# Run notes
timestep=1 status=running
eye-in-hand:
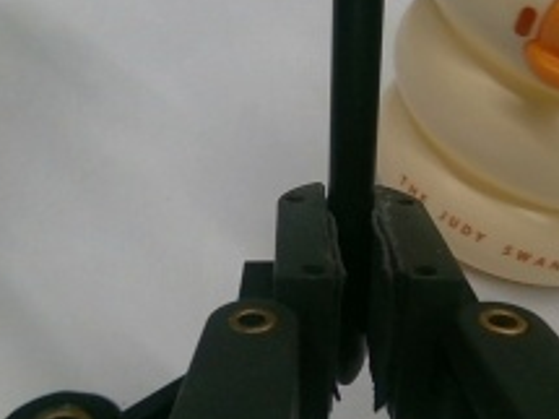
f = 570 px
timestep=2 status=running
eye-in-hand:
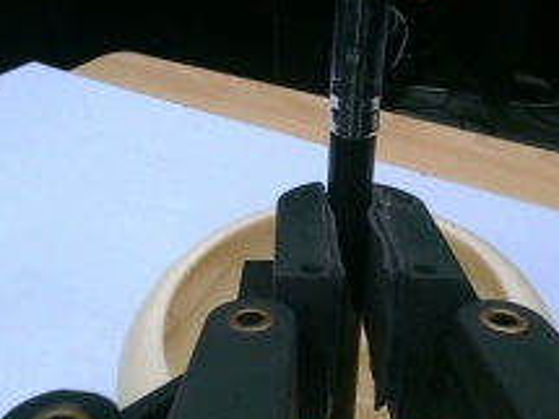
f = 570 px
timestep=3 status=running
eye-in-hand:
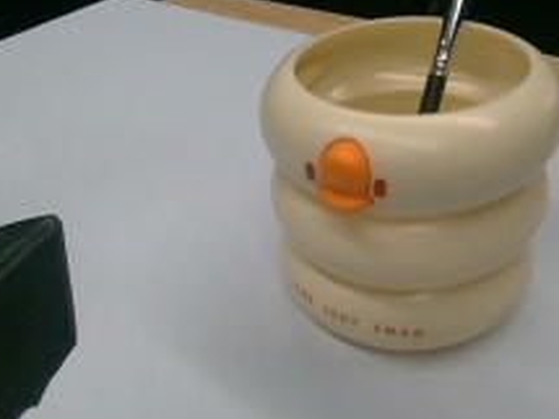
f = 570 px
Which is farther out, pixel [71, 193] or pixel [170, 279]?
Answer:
Looks like pixel [71, 193].
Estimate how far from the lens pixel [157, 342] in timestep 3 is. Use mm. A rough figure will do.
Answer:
233 millimetres.
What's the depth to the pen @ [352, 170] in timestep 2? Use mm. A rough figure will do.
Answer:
95 millimetres, roughly.
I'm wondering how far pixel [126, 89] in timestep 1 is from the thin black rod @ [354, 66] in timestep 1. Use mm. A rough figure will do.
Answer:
It's about 167 millimetres.
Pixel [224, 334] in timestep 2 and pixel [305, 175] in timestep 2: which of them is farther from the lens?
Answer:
That would be pixel [305, 175] in timestep 2.
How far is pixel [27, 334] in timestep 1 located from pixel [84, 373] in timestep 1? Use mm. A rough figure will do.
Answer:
About 20 millimetres apart.
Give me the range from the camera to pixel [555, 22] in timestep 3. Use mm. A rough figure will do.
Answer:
Estimated at 1544 millimetres.
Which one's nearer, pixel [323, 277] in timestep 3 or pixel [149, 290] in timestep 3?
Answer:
Pixel [323, 277] in timestep 3 is closer.
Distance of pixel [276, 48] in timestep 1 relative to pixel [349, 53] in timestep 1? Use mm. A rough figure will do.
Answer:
Approximately 189 millimetres.
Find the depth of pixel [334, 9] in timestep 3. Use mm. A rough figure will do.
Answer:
Maybe 1506 millimetres.
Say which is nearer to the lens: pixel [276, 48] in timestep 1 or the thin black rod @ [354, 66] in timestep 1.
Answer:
The thin black rod @ [354, 66] in timestep 1 is the nearer one.
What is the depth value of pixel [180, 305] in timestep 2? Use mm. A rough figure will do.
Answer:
It's about 136 millimetres away.
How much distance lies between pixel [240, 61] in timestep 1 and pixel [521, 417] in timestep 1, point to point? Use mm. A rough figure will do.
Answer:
roughly 213 millimetres
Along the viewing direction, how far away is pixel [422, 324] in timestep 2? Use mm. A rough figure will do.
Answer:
I'd estimate 76 millimetres.
